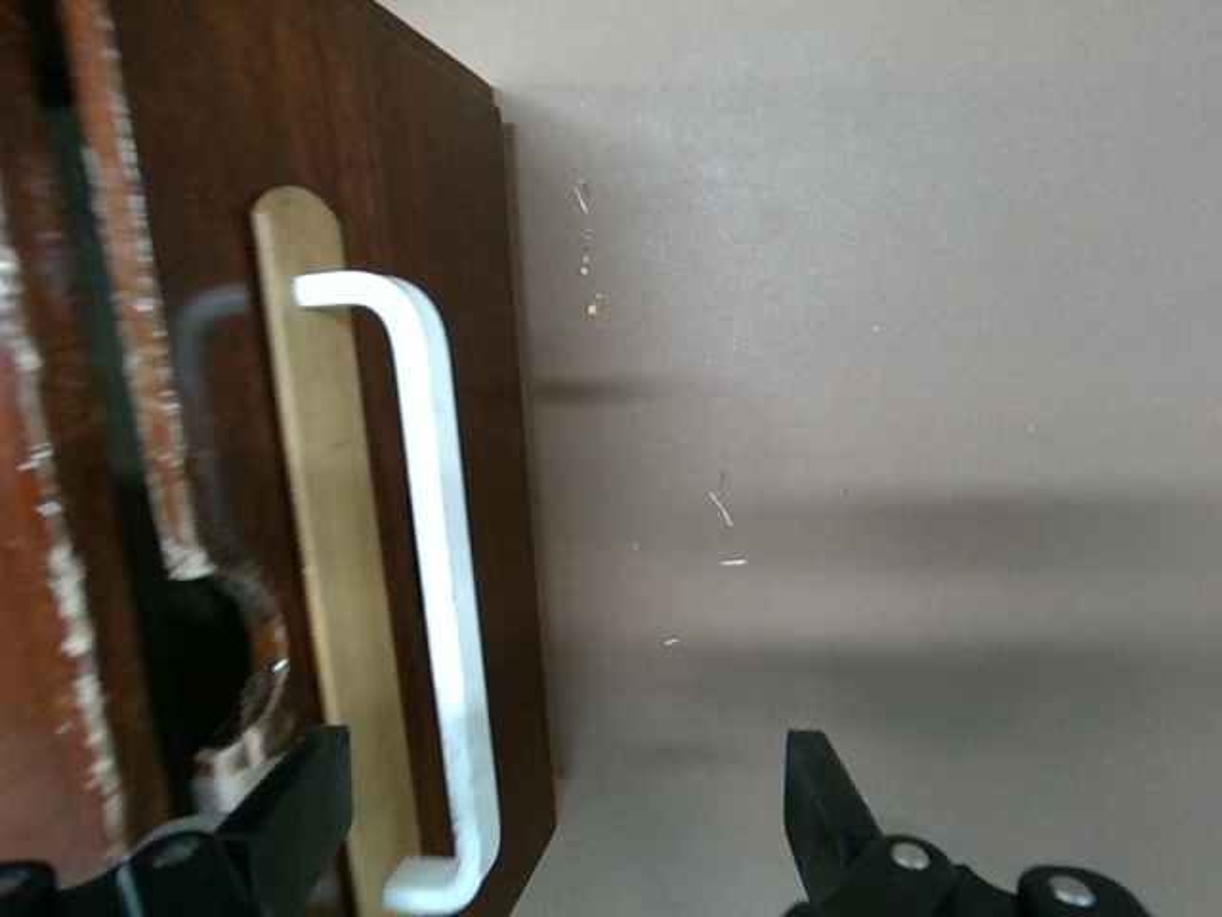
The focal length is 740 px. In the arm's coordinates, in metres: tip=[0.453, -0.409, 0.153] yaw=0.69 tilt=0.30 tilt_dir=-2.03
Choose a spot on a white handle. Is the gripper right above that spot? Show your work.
White handle: at (426, 883)
Going straight down, the gripper lands at: (695, 534)
Gap right in the picture ≈ -0.044 m
Gap up in the picture ≈ -0.050 m
Picture right, in the arm's axes = (cos(yaw), sin(yaw)) = (cos(0.69), sin(0.69)) = (0.771, 0.637)
Picture up, in the arm's axes = (-sin(yaw), cos(yaw)) = (-0.637, 0.771)
Move = gap right × picture right + gap up × picture up = -0.044 × (0.771, 0.637) + (-0.050) × (-0.637, 0.771) = (-0.002, -0.067) m
Target = tip + move = (0.453, -0.409) + (-0.002, -0.067) = (0.451, -0.476) m
Distance to move = √((-0.002)² + (-0.067)²) = 0.067 m
Lined up (within 0.02 m)? 0.067 ≥ 0.02, so no
